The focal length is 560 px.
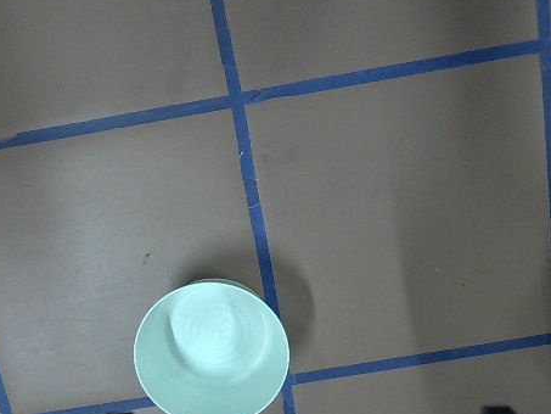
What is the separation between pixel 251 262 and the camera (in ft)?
1.52

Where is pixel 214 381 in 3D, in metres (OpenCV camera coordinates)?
(-0.052, 0.150, 0.480)

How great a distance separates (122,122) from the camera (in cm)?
43.8

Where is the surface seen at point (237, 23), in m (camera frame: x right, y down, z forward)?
(-0.028, -0.138, 0.425)

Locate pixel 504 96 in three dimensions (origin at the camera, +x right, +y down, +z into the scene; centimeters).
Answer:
(17.7, -8.5, 43.8)

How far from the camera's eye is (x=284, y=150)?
17.49 inches

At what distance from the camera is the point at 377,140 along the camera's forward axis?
443 mm

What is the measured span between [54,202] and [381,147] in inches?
10.43

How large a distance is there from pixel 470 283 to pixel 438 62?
181mm

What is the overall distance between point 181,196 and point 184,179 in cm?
1.4

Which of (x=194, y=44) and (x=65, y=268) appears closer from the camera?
(x=194, y=44)

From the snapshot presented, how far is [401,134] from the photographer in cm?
44.3

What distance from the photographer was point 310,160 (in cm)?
44.6

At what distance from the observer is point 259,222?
0.46m

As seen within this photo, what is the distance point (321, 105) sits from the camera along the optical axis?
1.435 ft

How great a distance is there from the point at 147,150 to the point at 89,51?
0.280 ft

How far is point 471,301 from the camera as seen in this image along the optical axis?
0.47m

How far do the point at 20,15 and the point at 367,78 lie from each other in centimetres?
26.7

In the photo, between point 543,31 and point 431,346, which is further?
point 431,346

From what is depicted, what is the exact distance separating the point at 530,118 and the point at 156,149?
29.4 cm

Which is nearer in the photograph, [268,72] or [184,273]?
[268,72]
